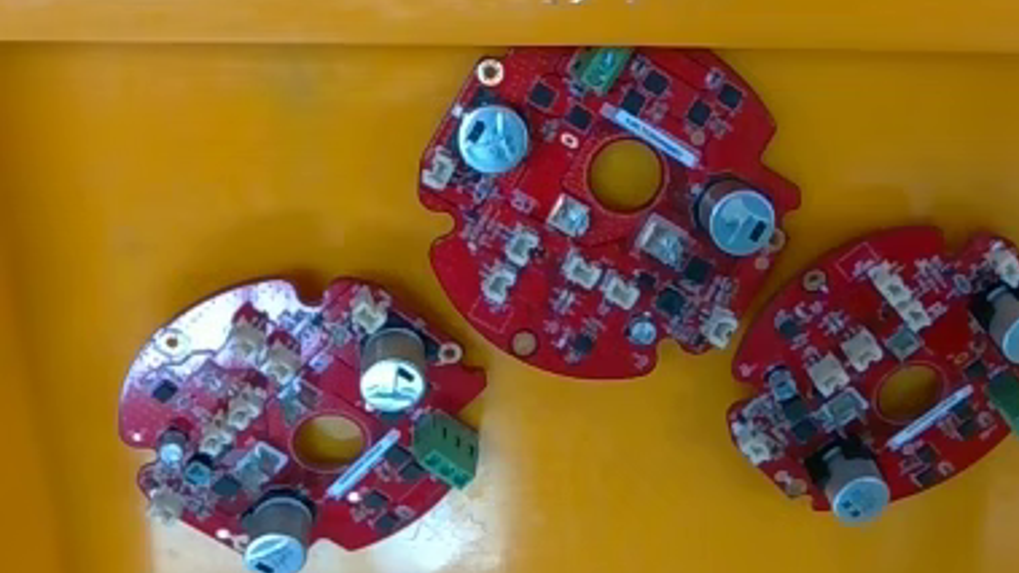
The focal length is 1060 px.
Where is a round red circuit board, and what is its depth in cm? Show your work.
Location: (356, 412)
Edges: (140, 477), (461, 355)
Apparent size = sqrt((461 - 140)^2 + (477 - 355)^2) = 343 px
Actual size: about 9.2 cm
Depth = focal length * actual size / apparent size = 1060 * 9.2 / 343 = 28.4 cm
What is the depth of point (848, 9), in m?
0.198
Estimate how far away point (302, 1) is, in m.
0.191
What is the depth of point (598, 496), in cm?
30.1
